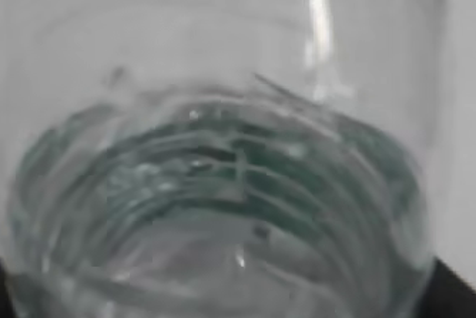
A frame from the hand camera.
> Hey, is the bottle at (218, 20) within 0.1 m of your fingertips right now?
no
